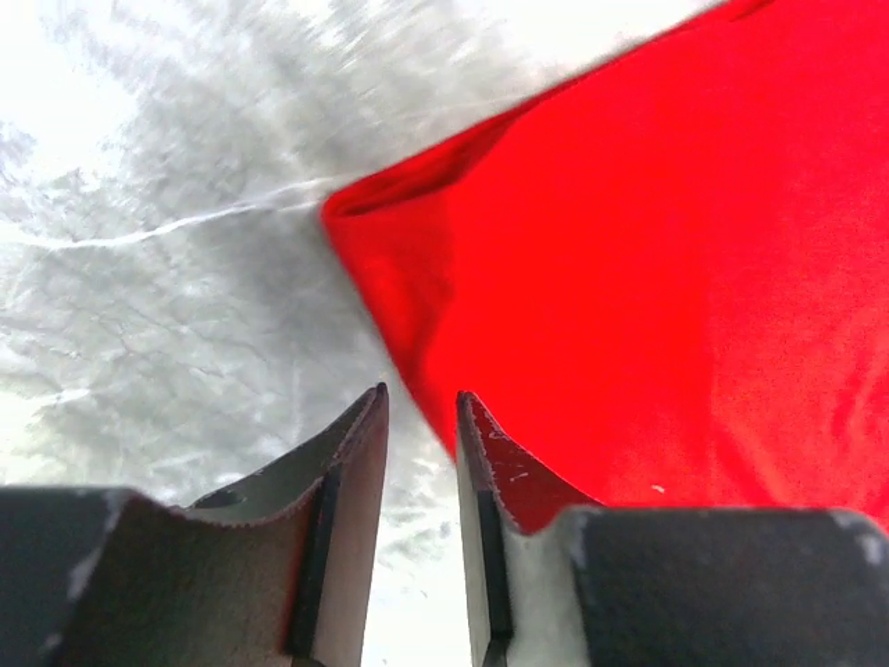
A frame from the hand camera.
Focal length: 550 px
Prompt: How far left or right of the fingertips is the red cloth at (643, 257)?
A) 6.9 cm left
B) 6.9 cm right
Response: B

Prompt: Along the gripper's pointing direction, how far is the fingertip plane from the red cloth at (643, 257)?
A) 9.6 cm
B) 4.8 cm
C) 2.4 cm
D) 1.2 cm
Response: B

